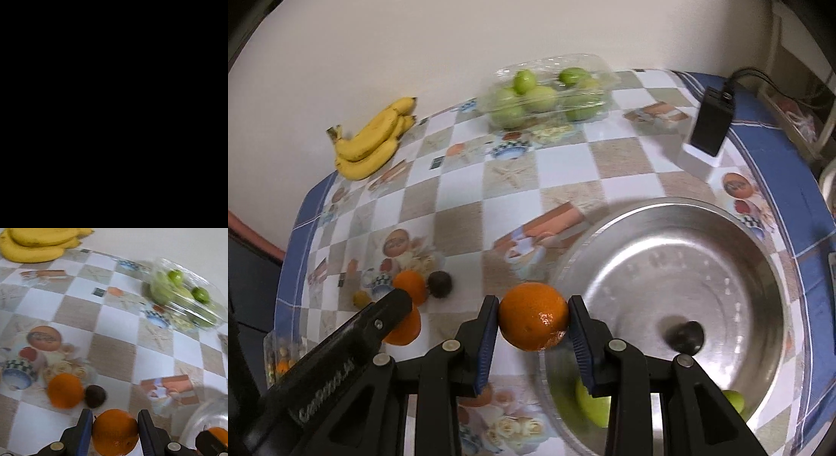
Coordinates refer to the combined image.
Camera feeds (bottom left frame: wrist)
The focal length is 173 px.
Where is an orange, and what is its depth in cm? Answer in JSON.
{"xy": [115, 433], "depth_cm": 10.8}
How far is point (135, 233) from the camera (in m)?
0.31
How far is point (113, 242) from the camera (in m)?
0.34
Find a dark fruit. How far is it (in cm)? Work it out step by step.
Position in the image: (95, 395)
Edges: (95, 384), (95, 408)
Size in the image = 408 - 384 = 24 px
Physical size ~ 2.7 cm
Distance = focal length * physical size / size in the image = 173 * 2.7 / 24 = 19.5 cm
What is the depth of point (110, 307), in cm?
27.9
